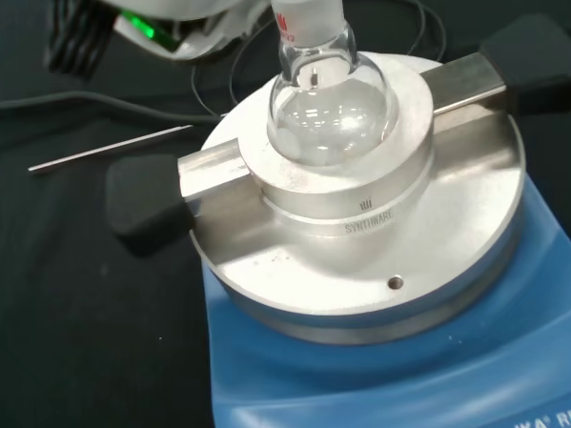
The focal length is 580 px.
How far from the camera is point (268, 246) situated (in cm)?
23.9

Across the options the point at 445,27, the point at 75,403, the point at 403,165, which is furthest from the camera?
the point at 445,27

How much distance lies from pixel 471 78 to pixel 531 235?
72 millimetres

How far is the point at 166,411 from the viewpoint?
0.978 feet

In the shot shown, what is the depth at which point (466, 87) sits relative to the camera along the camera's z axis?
0.766 ft

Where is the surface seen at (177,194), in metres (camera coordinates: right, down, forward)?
(-0.043, -0.008, 0.235)

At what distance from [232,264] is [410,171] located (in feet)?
0.264

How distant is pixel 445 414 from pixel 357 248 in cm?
6.8

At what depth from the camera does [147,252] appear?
0.238 m

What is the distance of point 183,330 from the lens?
324 millimetres

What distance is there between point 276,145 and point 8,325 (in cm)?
22.7

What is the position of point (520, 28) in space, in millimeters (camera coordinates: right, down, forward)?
(98, -78, 244)

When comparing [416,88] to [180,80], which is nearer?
[416,88]

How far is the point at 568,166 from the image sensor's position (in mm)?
332

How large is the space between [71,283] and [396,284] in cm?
22.7

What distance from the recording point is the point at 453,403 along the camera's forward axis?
0.216 metres

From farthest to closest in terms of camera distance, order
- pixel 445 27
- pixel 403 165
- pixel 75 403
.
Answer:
pixel 445 27 > pixel 75 403 > pixel 403 165

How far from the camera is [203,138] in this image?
0.416 metres

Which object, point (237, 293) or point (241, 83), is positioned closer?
point (237, 293)

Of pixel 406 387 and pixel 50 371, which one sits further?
pixel 50 371

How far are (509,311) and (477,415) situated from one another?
0.045m

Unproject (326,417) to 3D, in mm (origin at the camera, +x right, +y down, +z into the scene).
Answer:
(16, 77, 223)

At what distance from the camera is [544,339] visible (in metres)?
0.222
